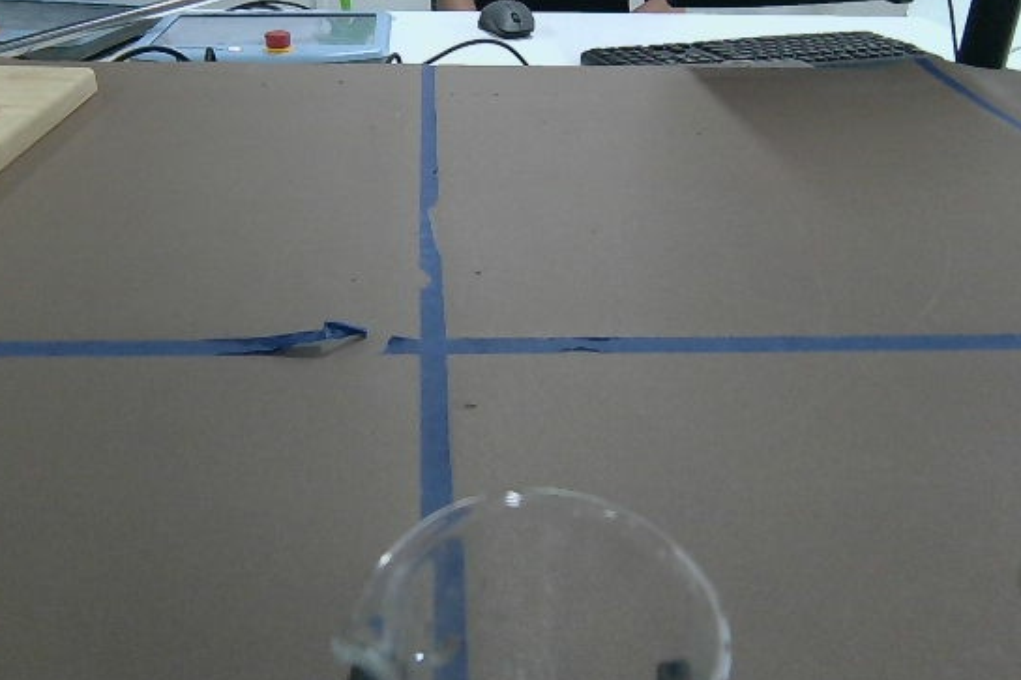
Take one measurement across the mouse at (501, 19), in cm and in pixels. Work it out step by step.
True size: about 7.9 cm
Opposite edges: (478, 19), (532, 19)
Apparent size = 532 - 478 = 54 px
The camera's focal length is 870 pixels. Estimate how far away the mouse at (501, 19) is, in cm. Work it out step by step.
Distance from the camera = focal length * true size / apparent size = 870 * 7.9 / 54 = 127.3 cm
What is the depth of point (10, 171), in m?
0.48
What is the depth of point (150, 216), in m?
0.43
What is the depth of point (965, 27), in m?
0.78
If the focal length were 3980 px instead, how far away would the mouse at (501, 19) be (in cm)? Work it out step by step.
Distance from the camera = focal length * true size / apparent size = 3980 * 7.9 / 54 = 582.3 cm
